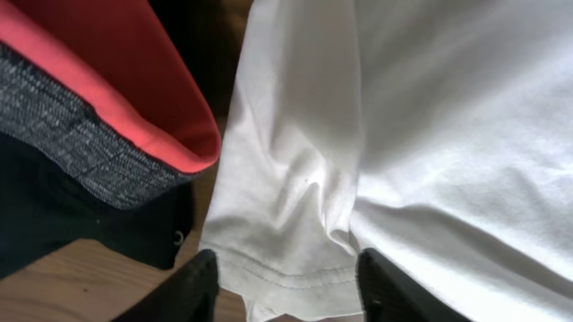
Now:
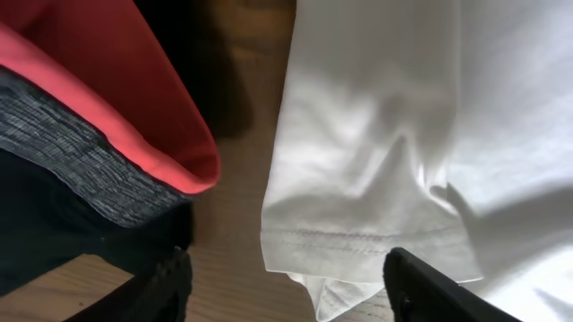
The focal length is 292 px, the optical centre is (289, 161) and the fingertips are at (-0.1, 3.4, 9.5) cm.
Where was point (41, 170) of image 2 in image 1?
[28, 147]
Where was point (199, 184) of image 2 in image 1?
[197, 163]
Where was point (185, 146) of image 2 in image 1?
[184, 122]
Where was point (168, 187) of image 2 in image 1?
[164, 165]
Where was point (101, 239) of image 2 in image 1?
[97, 222]
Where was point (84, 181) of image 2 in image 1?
[74, 158]
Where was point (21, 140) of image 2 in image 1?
[1, 113]
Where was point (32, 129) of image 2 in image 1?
[11, 99]
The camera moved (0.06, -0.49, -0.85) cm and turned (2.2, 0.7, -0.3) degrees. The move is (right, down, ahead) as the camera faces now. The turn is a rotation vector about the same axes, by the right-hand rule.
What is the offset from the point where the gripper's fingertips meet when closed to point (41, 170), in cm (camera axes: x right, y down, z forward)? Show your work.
Same point in image 1: (28, 147)
Lens distortion: small
Without the rotation = (28, 147) rotated by (-2.2, -0.7, 0.3) degrees = (22, 157)
Shift in x = 22 - 41 = -19 px
Pixels from centre = 22 - 289 = -267 px
Depth = (focal length * move right - pixels from centre * move ahead) / shift = (292 * 0.06 - (-267) * (-0.85)) / (-19) = (17.52 - 226.95) / (-19) = -209.43 / (-19) = 11.0 cm
Right of the camera: about -9.5 cm
Down from the camera: about 0.3 cm
Offset = (right, down, depth) - fingertips = (-9.5, 0.3, 11.0) - (-0.1, 3.4, 9.5) = (-9.4, -3.1, 1.5) cm
Between the fingers? no
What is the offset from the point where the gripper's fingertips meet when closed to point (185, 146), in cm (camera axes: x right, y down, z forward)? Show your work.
Same point in image 1: (184, 122)
Lens distortion: small
Without the rotation = (184, 122) rotated by (-2.2, -0.7, 0.3) degrees = (181, 133)
Shift in y = 133 - 146 = -13 px
Pixels from centre = 133 - 161 = -28 px
Depth = (focal length * move down - pixels from centre * move ahead) / shift = (292 * (-0.49) - (-28) * (-0.85)) / (-13) = (-143.08 - 23.8) / (-13) = -166.88 / (-13) = 12.8 cm
Right of the camera = (x - centre x) * depth / focal length = (185 - 289) * 12.8 / 292 = -4.6 cm
Down from the camera = (y - centre y) * depth / focal length = (146 - 161) * 12.8 / 292 = -0.7 cm
Offset = (right, down, depth) - fingertips = (-4.6, -0.7, 12.8) - (-0.1, 3.4, 9.5) = (-4.5, -4.1, 3.3) cm
Between the fingers? no
